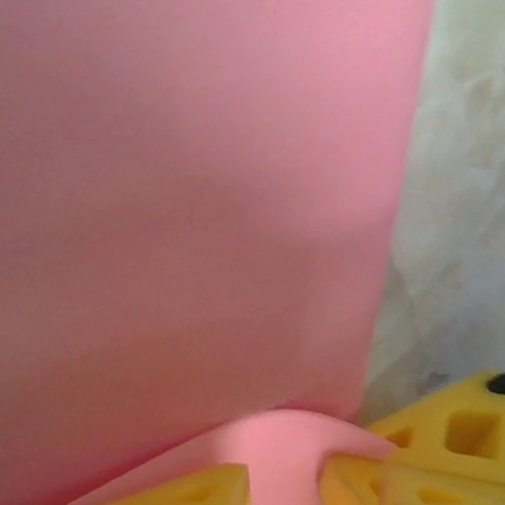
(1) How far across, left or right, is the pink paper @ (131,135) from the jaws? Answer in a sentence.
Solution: The TCP must translate sideways to align with the pink paper @ (131,135), by 23 mm left.
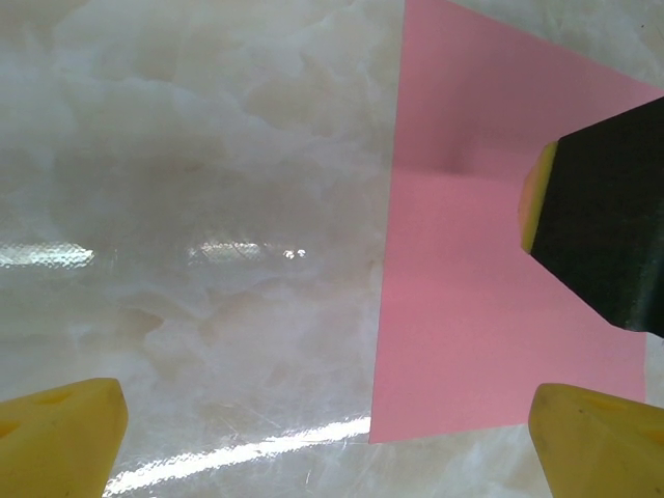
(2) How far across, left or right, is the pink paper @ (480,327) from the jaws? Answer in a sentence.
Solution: The TCP must translate sideways to align with the pink paper @ (480,327), by 71 mm right.
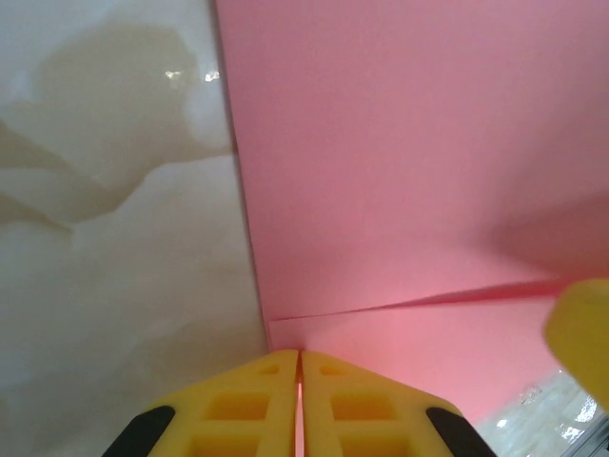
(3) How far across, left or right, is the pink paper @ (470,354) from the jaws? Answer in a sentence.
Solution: The TCP must translate sideways to align with the pink paper @ (470,354), by 66 mm right.
